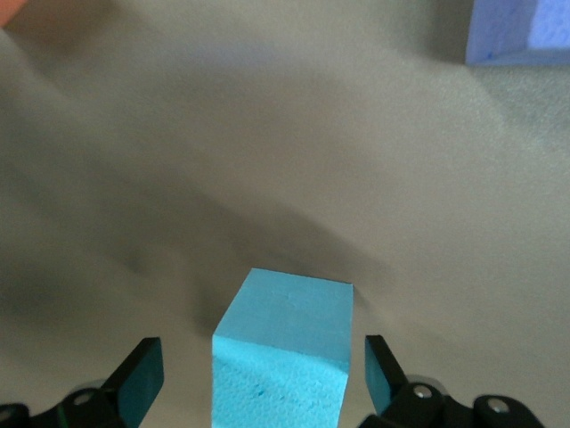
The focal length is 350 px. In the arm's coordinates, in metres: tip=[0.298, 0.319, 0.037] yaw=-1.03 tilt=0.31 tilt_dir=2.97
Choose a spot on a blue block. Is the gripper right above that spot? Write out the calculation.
Blue block: pixel (285, 348)
Spot straight below the gripper: (264, 341)
Error right in the image ~ 0.015 m
Error up in the image ~ 0.015 m (measured in the arm's xy plane; from this camera angle, the point appears below the landing spot)
Image right, in the arm's axes = (cos(yaw), sin(yaw)) = (cos(-1.03), sin(-1.03)) = (0.515, -0.857)
Image up, in the arm's axes = (-sin(yaw), cos(yaw)) = (0.857, 0.515)
Move = error right * image right + error up * image up = 0.015 * (0.515, -0.857) + 0.015 * (0.857, 0.515) = (0.021, -0.005) m
Target = tip + move = (0.298, 0.319) + (0.021, -0.005) = (0.319, 0.314) m
Length of the move = sqrt(0.021**2 + (-0.005)**2) = 0.022 m
Lined up (within 0.02 m)? 0.022 >= 0.02, so no
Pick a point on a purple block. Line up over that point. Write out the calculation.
Purple block: pixel (520, 31)
Spot straight below the gripper: (264, 341)
Error right in the image ~ 0.081 m
Error up in the image ~ 0.127 m
Image right, in the arm's axes = (cos(yaw), sin(yaw)) = (cos(-1.03), sin(-1.03)) = (0.515, -0.857)
Image up, in the arm's axes = (-sin(yaw), cos(yaw)) = (0.857, 0.515)
Move = error right * image right + error up * image up = 0.081 * (0.515, -0.857) + 0.127 * (0.857, 0.515) = (0.151, -0.004) m
Target = tip + move = (0.298, 0.319) + (0.151, -0.004) = (0.449, 0.315) m
Length of the move = sqrt(0.151**2 + (-0.004)**2) = 0.151 m
Lined up before the move (within 0.02 m)? 0.151 >= 0.02, so no
